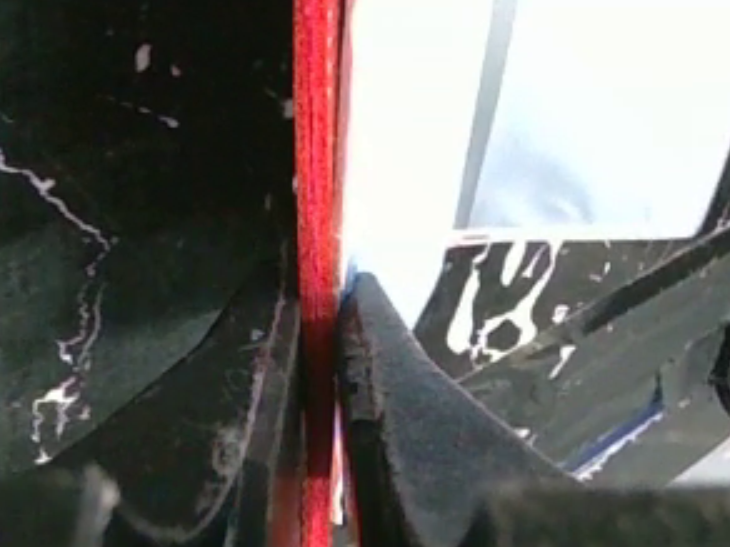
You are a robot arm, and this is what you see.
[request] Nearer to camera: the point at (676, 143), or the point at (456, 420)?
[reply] The point at (456, 420).
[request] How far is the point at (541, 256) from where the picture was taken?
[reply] Around 27.4 cm.
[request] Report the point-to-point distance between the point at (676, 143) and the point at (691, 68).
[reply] Around 1.3 cm.
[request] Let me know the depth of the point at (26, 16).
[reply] Around 13.4 cm.
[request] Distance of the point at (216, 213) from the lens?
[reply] Around 18.0 cm.
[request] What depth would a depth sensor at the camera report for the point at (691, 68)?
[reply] Around 17.2 cm.
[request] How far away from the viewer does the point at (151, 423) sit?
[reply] Around 9.1 cm.
